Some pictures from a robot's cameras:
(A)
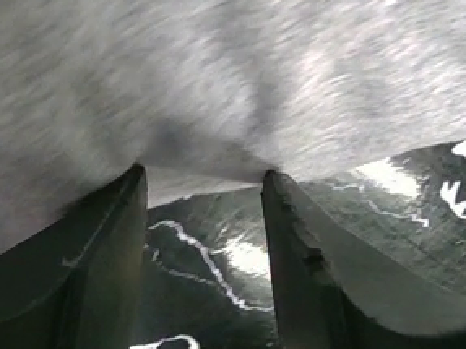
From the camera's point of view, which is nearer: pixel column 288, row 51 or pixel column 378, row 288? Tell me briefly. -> Pixel column 378, row 288 is closest.
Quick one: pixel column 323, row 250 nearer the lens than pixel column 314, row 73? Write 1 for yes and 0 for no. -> 1
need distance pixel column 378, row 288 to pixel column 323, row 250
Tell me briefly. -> 1.5 centimetres
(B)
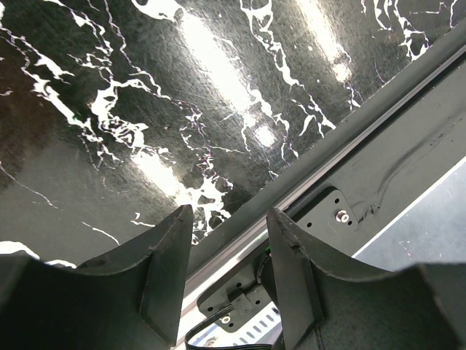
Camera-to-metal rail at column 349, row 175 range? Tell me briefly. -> Approximately 31.6 centimetres.
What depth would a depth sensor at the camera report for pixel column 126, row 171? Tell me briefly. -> It's 23.4 centimetres away.
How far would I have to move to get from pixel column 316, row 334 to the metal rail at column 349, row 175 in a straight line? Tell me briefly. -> I get 27.2 centimetres.
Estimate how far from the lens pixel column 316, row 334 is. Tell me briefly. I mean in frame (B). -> I'd estimate 6.9 centimetres.
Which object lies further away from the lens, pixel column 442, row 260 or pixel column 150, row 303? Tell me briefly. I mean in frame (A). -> Pixel column 442, row 260, I'd say.
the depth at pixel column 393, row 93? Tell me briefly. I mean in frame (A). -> Looks like 13.2 centimetres.
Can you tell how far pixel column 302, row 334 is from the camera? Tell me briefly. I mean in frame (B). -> Approximately 8.0 centimetres.
